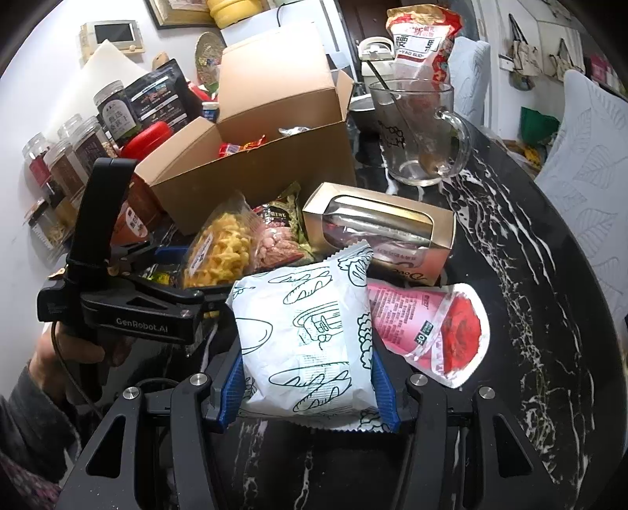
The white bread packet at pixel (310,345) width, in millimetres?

57mm.

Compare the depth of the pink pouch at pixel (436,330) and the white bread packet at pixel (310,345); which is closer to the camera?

The white bread packet.

